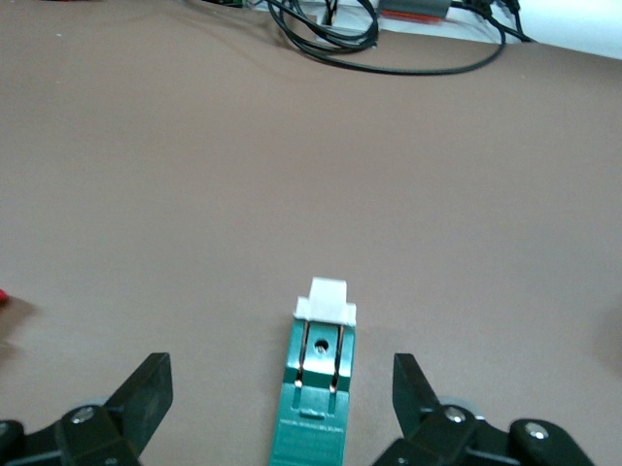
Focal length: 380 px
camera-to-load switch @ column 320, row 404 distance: 228 mm
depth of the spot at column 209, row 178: 353 mm
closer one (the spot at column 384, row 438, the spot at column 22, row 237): The spot at column 384, row 438
